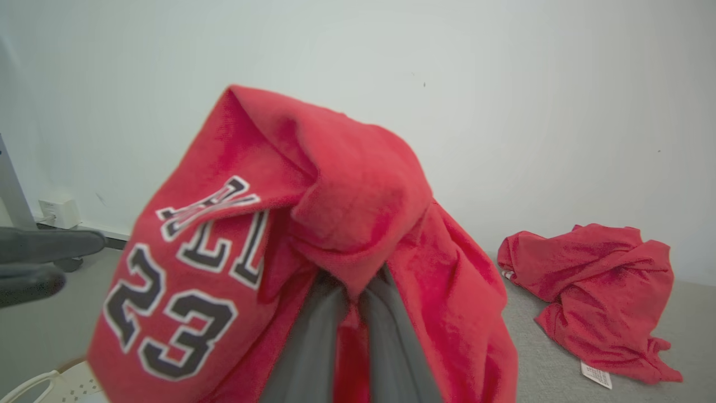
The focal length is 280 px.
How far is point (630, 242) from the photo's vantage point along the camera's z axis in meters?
0.266

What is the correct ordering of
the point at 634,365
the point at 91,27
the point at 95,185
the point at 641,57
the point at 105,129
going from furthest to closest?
the point at 95,185 → the point at 105,129 → the point at 91,27 → the point at 641,57 → the point at 634,365

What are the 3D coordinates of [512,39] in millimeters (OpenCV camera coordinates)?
(306, -358, 519)

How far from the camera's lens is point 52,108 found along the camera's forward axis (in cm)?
69.3

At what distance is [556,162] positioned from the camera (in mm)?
609

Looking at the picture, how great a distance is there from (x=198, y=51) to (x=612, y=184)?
0.995 m

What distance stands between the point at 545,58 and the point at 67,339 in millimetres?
1192

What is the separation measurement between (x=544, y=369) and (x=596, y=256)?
134mm

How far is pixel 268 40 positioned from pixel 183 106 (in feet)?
0.873

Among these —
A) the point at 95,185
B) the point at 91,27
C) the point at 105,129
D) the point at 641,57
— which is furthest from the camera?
the point at 95,185

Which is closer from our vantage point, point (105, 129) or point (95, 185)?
point (105, 129)

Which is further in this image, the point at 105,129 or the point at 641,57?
the point at 105,129

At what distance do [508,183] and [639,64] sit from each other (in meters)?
0.331

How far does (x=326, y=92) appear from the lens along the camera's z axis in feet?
1.987

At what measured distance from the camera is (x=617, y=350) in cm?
25.3

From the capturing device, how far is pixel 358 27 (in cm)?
54.4

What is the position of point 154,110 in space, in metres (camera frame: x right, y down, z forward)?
(-0.501, -0.279, 0.667)

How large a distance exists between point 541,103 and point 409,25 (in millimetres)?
317

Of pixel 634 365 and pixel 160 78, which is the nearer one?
pixel 634 365

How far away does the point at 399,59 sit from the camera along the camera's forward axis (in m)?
0.561

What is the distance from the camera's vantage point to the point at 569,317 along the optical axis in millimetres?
281

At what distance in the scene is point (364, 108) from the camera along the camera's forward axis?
2.005 ft

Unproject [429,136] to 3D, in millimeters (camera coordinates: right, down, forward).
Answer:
(167, -197, 620)
